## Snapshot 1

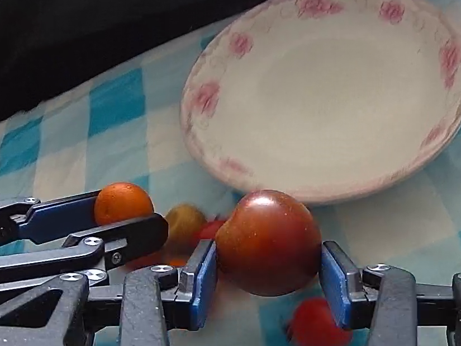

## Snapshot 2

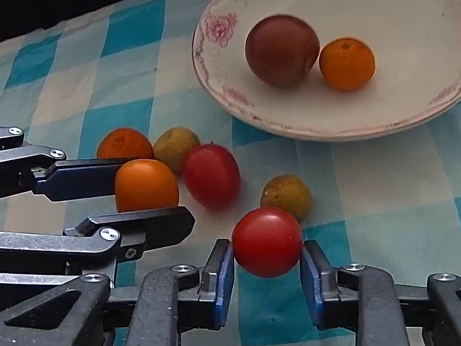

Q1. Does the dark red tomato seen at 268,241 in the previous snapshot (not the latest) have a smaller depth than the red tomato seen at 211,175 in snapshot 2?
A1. Yes

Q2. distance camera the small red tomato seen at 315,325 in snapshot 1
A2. 6.7 inches

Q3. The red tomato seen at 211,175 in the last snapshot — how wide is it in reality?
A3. 1.1 inches

